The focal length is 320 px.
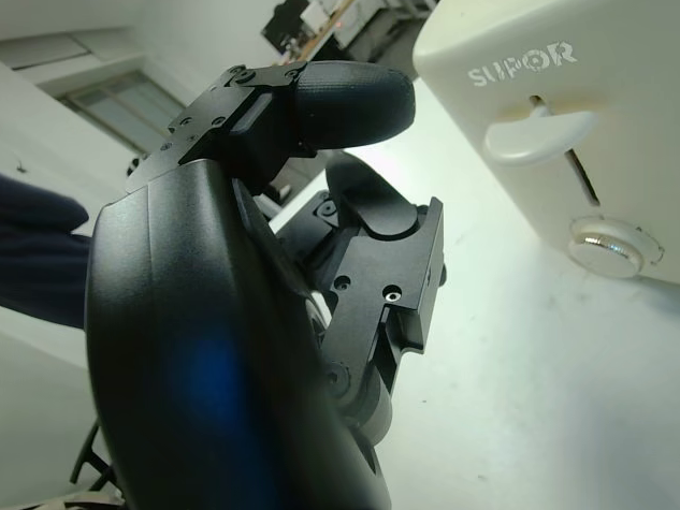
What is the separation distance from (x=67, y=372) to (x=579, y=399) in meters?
1.741

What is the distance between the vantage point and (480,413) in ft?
0.675

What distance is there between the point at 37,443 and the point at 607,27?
5.800 feet

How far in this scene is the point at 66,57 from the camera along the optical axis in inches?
96.18

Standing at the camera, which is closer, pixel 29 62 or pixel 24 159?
pixel 24 159

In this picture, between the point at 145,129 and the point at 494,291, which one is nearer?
the point at 494,291

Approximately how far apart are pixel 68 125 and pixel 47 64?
75.4 centimetres

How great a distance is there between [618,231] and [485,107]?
82 mm

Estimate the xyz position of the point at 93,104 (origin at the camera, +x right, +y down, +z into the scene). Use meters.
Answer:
(-2.067, -1.263, 2.571)

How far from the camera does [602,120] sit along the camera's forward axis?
0.344 ft

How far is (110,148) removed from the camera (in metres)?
2.198

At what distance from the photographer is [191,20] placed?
307.2 cm

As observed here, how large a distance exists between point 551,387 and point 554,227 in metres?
0.090

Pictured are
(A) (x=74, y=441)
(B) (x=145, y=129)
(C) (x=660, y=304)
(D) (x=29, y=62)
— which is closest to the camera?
(C) (x=660, y=304)

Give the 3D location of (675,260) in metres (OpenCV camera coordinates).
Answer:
(0.147, 0.002, 0.140)

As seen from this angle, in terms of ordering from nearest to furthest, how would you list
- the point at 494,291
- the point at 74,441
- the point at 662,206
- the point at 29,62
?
the point at 662,206, the point at 494,291, the point at 74,441, the point at 29,62

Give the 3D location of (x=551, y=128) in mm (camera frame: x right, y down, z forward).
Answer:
(72, -43, 109)

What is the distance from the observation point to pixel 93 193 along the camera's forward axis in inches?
76.66

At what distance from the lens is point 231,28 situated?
307.4cm

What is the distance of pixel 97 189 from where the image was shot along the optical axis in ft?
6.489

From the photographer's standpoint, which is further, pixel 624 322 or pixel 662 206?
pixel 624 322

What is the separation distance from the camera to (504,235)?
26.4 cm

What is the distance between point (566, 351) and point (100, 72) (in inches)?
148.72
